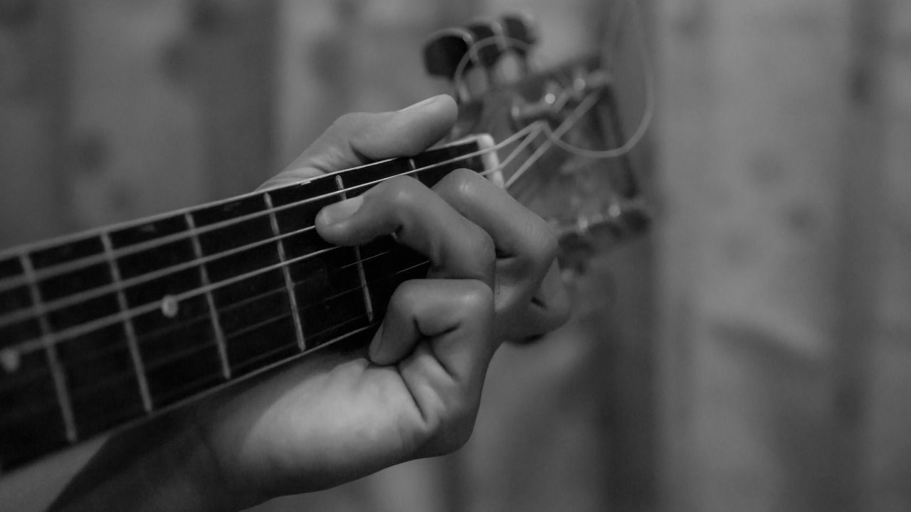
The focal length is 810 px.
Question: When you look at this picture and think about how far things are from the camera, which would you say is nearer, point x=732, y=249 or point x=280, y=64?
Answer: Point x=280, y=64.

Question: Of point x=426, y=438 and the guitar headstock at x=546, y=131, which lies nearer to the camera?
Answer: Point x=426, y=438.

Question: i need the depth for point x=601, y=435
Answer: 0.378 m.

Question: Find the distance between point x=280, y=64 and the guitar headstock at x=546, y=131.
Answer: 0.103 m.

